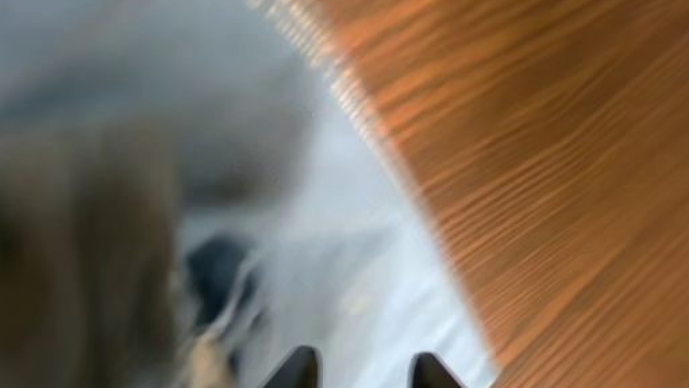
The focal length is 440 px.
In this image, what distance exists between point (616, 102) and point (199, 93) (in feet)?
0.601

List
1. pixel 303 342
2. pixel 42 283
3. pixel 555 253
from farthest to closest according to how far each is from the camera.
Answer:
pixel 555 253 > pixel 303 342 > pixel 42 283

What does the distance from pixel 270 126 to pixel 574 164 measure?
142mm

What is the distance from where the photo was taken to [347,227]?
0.158 m

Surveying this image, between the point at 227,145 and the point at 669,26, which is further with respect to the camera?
the point at 669,26

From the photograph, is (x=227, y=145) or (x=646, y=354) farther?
(x=646, y=354)

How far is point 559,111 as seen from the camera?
19.2 centimetres

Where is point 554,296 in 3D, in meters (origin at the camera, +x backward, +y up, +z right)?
(-0.212, -0.052, 0.106)

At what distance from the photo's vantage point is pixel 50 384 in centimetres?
13.6

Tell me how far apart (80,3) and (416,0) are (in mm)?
110

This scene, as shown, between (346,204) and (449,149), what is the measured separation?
5.3 cm

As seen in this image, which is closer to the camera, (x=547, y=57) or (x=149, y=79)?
(x=149, y=79)

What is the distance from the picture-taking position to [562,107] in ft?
0.630

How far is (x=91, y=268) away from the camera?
5.30 inches

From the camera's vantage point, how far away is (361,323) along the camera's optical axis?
168mm

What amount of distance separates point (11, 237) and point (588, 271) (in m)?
0.239

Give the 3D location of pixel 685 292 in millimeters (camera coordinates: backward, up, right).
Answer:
(-242, -58, 200)

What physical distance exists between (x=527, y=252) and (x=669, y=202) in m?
0.092

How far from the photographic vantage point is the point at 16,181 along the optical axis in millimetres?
133

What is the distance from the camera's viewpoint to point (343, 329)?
167 millimetres

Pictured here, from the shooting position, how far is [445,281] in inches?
6.81

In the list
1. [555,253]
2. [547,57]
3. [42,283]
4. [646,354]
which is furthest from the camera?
[646,354]

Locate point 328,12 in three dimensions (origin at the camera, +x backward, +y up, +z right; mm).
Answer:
(-156, 63, -5)
